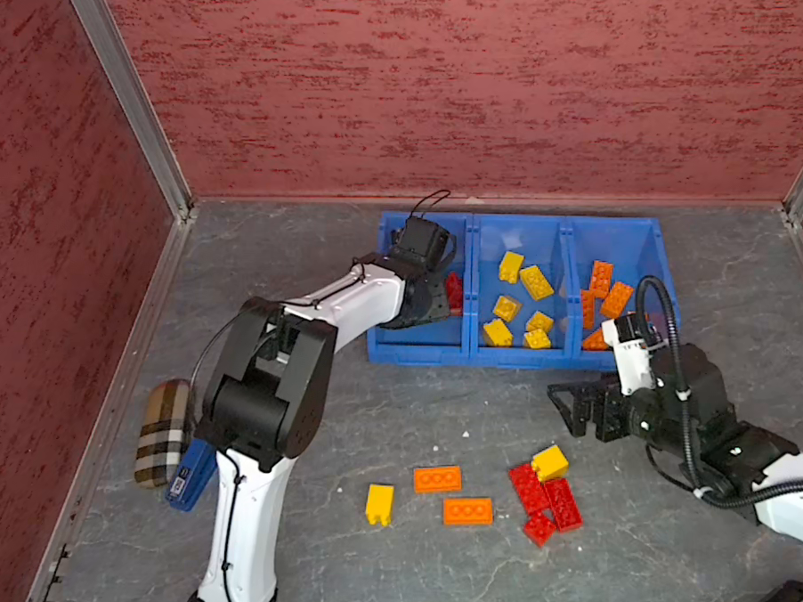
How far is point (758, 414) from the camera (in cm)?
96.8
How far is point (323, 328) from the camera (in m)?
0.59
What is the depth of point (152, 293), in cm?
117.0
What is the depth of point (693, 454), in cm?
63.9
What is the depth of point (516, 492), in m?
0.89
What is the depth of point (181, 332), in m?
1.06
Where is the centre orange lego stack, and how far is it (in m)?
(455, 511), 0.868 m
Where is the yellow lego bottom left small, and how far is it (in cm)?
(380, 500), 85.9 cm
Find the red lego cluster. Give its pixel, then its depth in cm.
(548, 505), 86.4 cm
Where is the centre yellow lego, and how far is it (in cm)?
(550, 463), 89.2 cm
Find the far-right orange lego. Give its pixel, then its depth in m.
(603, 271), 1.120 m
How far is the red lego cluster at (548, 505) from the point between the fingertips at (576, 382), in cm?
17.1
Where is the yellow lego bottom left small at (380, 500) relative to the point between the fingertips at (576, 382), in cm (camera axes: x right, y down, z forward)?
-26.0, 15.9, 0.7
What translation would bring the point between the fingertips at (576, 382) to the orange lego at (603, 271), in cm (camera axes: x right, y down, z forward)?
9.4, -14.4, 26.7
